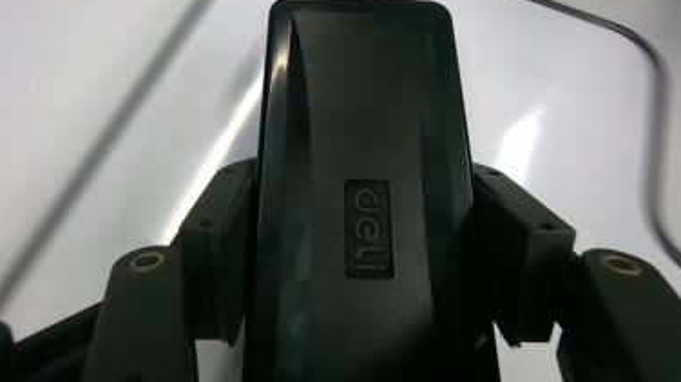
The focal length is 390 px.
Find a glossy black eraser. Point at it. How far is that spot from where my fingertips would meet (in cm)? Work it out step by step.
Where the fingertips would meet: at (356, 191), depth ~ 11.4 cm
Glossy black eraser: at (359, 183), depth ~ 7.9 cm
Ahead = object depth - fingertip depth = 7.9 - 11.4 = -3.5 cm
Right of the fingertips ~ -0.2 cm
Down from the fingertips ~ -0.4 cm
Distance = sqrt(ahead**2 + right**2 + down**2) = sqrt((-3.5)**2 + (-0.2)**2 + (-0.4)**2) = 3.5 cm
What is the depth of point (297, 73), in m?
0.089
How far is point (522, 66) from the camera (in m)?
0.139
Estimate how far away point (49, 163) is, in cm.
12.1
